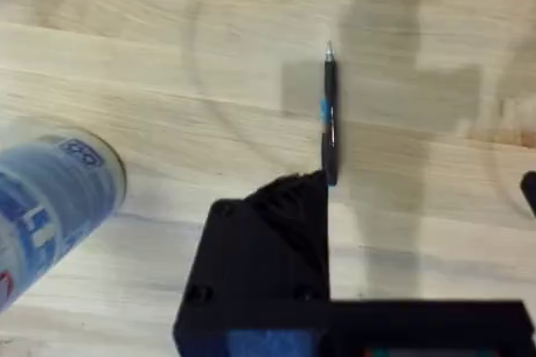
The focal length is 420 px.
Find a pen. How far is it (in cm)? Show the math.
Pixel: (329, 104)
Opposite edges: (328, 42), (330, 186)
Apparent size = sqrt((330 - 328)**2 + (186 - 42)**2) = 144 px
Real size ~ 14.5 cm
Distance from the camera = focal length * real size / apparent size = 420 * 14.5 / 144 = 42.3 cm
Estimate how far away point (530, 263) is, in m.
0.473
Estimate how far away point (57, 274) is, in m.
0.485
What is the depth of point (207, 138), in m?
0.437
